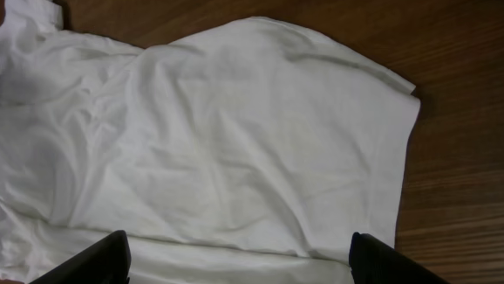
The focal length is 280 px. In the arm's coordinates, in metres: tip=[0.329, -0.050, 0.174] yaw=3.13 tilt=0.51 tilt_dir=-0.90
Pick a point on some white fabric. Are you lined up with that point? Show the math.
White fabric: pixel (214, 142)
Spot straight below the gripper: (312, 171)
Gap right in the picture ≈ -0.104 m
Gap up in the picture ≈ 0.025 m
Picture right, in the arm's axes = (cos(yaw), sin(yaw)) = (cos(3.13), sin(3.13)) = (-1.000, 0.012)
Picture up, in the arm's axes = (-sin(yaw), cos(yaw)) = (-0.012, -1.000)
Move = gap right × picture right + gap up × picture up = -0.104 × (-1.000, 0.012) + 0.025 × (-0.012, -1.000) = (0.104, -0.026) m
Goal = tip + move = (0.329, -0.050) + (0.104, -0.026) = (0.433, -0.076) m
Distance to move = √(0.104² + (-0.026)²) = 0.107 m
Lined up (within 0.02 m)? 0.107 ≥ 0.02, so no
